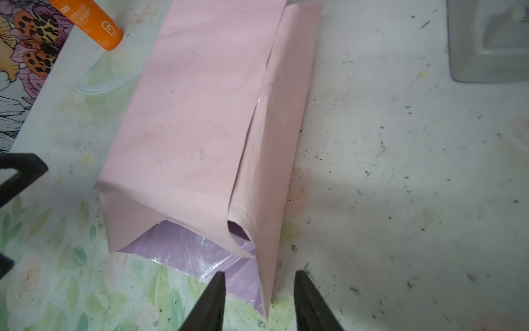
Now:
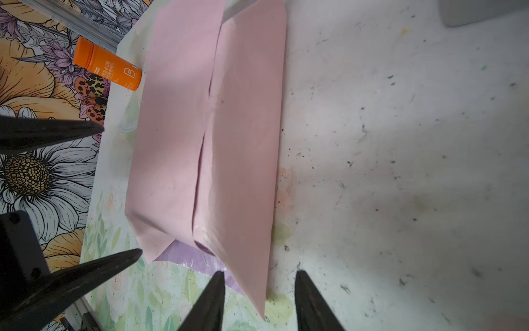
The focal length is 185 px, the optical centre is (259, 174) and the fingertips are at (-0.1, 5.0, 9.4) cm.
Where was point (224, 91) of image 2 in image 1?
[281, 70]
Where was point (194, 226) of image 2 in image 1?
[231, 203]
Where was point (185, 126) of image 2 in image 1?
[222, 93]
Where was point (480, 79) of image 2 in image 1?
[476, 125]
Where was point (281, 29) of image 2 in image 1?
[315, 38]
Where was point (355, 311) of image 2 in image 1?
[363, 312]
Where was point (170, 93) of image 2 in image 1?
[201, 56]
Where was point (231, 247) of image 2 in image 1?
[264, 234]
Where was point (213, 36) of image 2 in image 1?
[275, 13]
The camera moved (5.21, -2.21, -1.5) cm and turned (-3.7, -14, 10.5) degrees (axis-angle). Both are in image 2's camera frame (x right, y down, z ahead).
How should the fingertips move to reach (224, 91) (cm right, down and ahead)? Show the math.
In image 1: (281, 70)
Lens distortion: small
With the camera's turn undone = (281, 70) rotated by (3.7, 14, -10.5) degrees = (308, 41)
Disparity in x = 308 - 224 = 84 px
Pixels from centre = 308 - 259 = 49 px
Depth = (focal length * move right - pixels from centre * move ahead) / disparity = (185 * 5.21 - 49 * (-1.5)) / 84 = (963.85 - (-73.5)) / 84 = 1037.35 / 84 = 12.3 cm
Right of the camera: about -2.3 cm
Down from the camera: about -5.2 cm
From the fingertips = (right, down, depth) - fingertips = (-2.3, -5.2, 12.3) - (-0.1, 5.0, 9.4) = (-2.2, -10.2, 2.9) cm
Between the fingers? no
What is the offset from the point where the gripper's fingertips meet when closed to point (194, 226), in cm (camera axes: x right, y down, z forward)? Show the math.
In image 1: (231, 203)
Lens distortion: small
With the camera's turn undone = (231, 203) rotated by (3.7, 14, -10.5) degrees = (281, 191)
Disparity in x = 281 - 194 = 87 px
Pixels from centre = 281 - 259 = 22 px
Depth = (focal length * move right - pixels from centre * move ahead) / disparity = (185 * 5.21 - 22 * (-1.5)) / 87 = (963.85 - (-33)) / 87 = 996.85 / 87 = 11.5 cm
Right of the camera: about -4.0 cm
Down from the camera: about 2.9 cm
From the fingertips = (right, down, depth) - fingertips = (-4.0, 2.9, 11.5) - (-0.1, 5.0, 9.4) = (-3.9, -2.1, 2.1) cm
Between the fingers? no
